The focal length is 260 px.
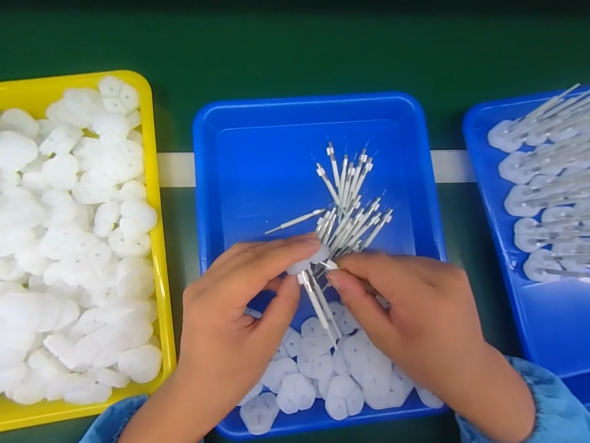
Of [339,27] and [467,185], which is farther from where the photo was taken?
[339,27]

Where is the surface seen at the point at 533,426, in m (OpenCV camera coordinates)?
(0.175, 0.151, 0.192)

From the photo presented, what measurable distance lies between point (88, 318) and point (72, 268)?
4.9cm

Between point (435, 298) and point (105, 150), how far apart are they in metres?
0.32

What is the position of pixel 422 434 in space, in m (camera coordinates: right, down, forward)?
(0.131, 0.219, 0.270)

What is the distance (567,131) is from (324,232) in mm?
300

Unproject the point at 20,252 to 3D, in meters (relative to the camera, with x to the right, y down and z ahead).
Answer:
(-0.248, 0.028, 0.237)

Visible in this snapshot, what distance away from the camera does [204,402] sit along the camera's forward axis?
188mm

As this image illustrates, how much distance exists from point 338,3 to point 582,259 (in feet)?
2.57

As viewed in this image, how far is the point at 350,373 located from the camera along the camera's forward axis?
255mm

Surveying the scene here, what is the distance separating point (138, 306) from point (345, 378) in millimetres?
209

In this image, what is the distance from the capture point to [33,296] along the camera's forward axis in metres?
0.22

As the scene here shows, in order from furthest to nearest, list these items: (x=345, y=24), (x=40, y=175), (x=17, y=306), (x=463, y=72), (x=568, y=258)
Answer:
(x=345, y=24)
(x=463, y=72)
(x=568, y=258)
(x=40, y=175)
(x=17, y=306)

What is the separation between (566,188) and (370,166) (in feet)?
0.75

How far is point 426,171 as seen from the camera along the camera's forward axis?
0.926 ft

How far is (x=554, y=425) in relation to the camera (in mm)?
193

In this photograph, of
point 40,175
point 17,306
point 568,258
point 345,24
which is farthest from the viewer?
point 345,24

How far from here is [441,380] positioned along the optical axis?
0.18 meters

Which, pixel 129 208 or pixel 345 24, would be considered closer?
pixel 129 208

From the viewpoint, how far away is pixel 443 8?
0.58 metres

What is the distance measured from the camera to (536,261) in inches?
11.50

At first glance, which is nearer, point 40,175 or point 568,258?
point 40,175

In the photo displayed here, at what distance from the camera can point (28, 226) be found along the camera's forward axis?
0.773 feet
